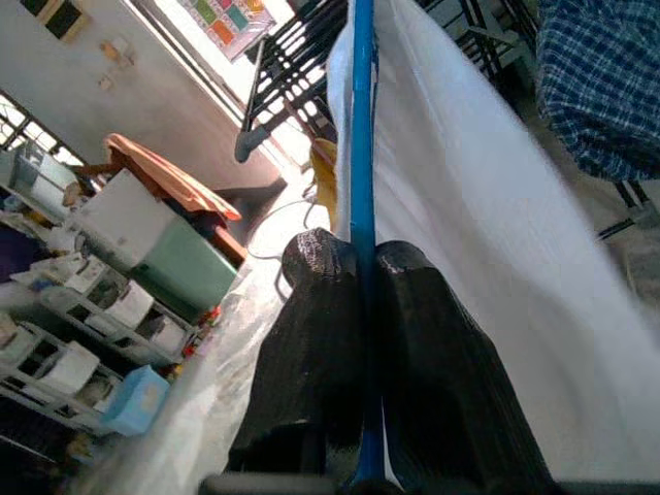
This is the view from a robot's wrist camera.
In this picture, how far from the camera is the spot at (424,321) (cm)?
Close to 6.5 centimeters.

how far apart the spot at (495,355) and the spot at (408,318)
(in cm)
approx 1.5 centimeters

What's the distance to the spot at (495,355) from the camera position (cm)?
6.6 centimeters.

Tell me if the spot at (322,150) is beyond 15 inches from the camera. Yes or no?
Yes.

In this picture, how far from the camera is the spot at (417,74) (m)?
Its depth is about 0.163 meters.

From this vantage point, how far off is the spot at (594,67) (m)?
0.445 meters.

